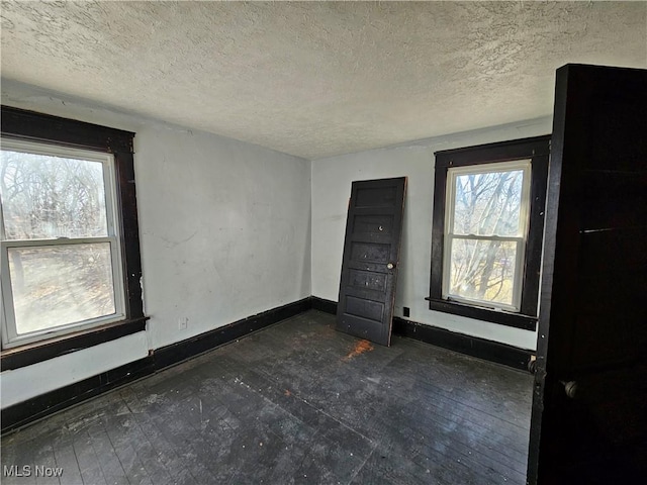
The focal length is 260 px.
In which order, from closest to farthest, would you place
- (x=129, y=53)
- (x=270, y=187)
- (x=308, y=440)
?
(x=129, y=53) < (x=308, y=440) < (x=270, y=187)

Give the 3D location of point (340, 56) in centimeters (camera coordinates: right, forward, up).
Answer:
(9, 141, 100)

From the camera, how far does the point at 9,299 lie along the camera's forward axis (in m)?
1.80

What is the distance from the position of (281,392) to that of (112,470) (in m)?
1.13

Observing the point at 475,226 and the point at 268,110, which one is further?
the point at 475,226

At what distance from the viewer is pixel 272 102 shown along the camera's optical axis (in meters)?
2.02

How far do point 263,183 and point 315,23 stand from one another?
238 centimetres

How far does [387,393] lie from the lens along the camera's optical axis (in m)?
2.24

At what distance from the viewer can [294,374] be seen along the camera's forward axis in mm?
2512

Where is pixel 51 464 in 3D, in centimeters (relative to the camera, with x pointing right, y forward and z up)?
(-163, 157, -132)

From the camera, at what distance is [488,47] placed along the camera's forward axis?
1353mm

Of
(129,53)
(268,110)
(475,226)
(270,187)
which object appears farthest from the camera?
(270,187)

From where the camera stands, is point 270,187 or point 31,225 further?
point 270,187

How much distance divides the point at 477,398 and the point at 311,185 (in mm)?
3277

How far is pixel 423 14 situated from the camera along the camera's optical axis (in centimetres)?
111

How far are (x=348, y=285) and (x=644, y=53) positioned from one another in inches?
118

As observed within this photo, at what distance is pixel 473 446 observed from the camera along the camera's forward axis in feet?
5.65

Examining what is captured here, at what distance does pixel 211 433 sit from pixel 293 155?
10.6 ft

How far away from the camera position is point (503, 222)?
2.62 meters

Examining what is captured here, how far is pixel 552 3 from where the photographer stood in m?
1.06

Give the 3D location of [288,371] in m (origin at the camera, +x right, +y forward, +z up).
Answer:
(-0.34, 2.56, -1.26)

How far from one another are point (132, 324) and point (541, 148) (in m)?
4.00
